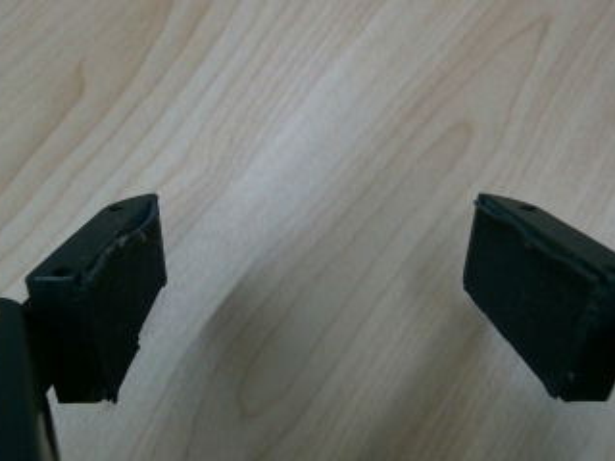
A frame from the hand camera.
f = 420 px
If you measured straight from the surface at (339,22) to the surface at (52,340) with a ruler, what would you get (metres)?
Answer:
0.135 m.
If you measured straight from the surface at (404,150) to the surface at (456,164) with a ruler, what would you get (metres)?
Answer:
0.015 m.
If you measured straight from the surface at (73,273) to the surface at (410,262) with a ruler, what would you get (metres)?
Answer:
0.083 m.
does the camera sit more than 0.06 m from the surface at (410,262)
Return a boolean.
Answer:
True
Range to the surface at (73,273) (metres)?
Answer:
0.065 m.
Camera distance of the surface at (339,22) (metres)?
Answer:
0.149 m.
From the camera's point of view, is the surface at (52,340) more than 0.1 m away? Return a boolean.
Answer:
False
